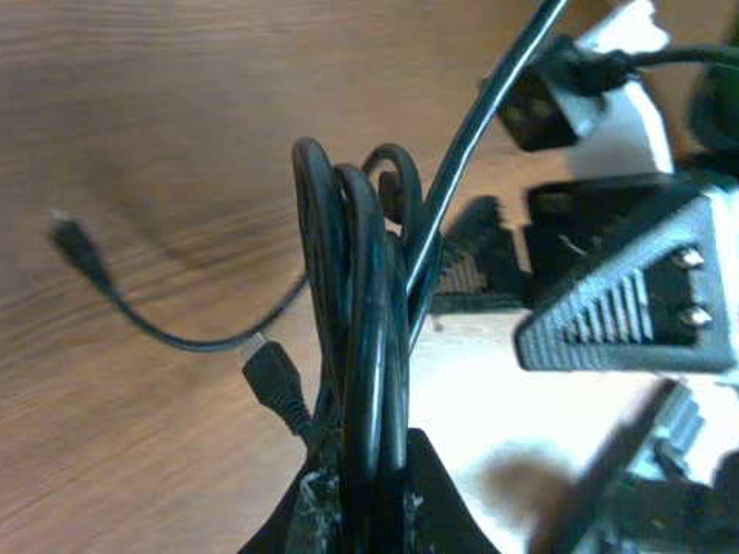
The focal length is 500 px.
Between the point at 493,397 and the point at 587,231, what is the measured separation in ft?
0.809

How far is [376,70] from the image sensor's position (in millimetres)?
461

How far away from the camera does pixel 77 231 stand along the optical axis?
29.6 centimetres

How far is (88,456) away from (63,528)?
0.035m

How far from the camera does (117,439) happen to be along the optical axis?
27.8 centimetres

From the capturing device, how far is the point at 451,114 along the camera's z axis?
1.642 ft

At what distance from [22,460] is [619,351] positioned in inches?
11.10

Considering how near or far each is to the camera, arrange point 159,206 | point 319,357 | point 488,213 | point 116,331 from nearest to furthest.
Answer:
1. point 488,213
2. point 116,331
3. point 159,206
4. point 319,357

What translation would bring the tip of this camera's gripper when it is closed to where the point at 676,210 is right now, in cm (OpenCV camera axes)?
(9.7, -5.5, 6.2)

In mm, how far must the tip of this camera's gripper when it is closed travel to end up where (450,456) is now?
321

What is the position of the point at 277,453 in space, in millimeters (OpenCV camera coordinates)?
(-58, 113, 322)

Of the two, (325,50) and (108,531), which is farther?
(325,50)

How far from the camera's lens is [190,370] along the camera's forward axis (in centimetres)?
30.8

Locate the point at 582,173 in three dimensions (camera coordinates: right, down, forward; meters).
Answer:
(0.100, -0.048, 0.230)

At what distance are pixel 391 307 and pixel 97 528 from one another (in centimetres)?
26.4

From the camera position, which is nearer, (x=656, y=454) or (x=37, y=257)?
(x=37, y=257)

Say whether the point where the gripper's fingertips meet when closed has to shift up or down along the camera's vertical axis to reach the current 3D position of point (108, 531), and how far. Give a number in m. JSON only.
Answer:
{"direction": "down", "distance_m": 0.100}

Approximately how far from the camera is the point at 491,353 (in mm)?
443

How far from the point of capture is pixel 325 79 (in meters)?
0.425

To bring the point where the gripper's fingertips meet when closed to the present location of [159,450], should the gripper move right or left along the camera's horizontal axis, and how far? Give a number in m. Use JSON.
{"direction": "left", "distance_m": 0.122}

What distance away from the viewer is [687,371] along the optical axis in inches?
6.56

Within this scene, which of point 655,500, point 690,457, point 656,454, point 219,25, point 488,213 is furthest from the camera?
point 690,457

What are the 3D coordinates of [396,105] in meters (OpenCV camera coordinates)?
(0.025, -0.159, 0.462)

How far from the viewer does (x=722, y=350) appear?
162 millimetres

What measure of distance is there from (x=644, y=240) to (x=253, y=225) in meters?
0.262

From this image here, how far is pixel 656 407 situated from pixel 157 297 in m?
0.535

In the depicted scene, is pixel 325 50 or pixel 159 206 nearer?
pixel 159 206
